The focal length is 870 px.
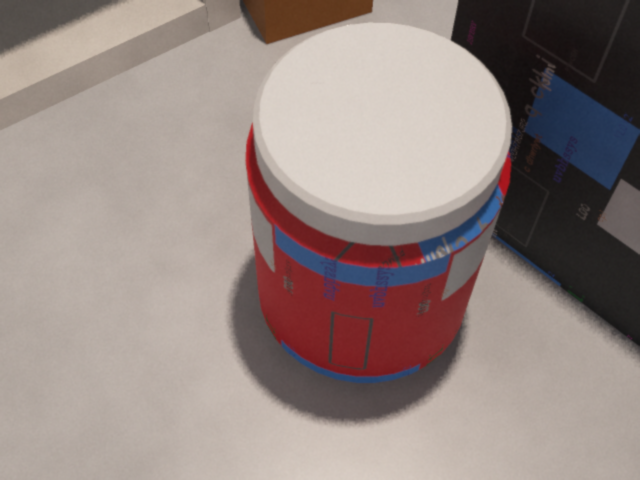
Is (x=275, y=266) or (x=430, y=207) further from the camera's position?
(x=275, y=266)

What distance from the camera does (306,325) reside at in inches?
11.77

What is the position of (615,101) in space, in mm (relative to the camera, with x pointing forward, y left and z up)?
(269, -91, 43)

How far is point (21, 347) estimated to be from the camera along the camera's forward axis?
0.338 m

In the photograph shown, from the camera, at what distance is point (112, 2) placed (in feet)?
1.352

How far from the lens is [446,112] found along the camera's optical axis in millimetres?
256

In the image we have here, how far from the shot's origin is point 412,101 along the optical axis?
258mm

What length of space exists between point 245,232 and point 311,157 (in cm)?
12.5

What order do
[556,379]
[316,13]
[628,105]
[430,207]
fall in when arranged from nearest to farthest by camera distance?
[430,207]
[628,105]
[556,379]
[316,13]

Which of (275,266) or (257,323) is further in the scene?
(257,323)

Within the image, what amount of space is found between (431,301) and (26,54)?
22.9cm

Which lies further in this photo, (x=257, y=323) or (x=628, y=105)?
(x=257, y=323)

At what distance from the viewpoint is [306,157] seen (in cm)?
24.7

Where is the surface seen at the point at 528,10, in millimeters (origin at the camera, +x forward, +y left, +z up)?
(271, -65, 71)

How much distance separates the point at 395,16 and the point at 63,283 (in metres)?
0.208

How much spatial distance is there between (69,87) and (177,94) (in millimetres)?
49

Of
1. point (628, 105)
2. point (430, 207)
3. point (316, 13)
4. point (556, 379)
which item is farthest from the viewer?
point (316, 13)

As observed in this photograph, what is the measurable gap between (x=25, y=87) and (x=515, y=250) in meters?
0.224

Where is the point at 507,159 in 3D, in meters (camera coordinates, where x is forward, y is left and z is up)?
(0.271, -0.058, 0.025)

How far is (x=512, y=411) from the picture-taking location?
32.7 centimetres

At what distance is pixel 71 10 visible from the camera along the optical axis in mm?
409

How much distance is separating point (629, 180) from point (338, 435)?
13.7 centimetres

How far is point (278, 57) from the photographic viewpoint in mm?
419
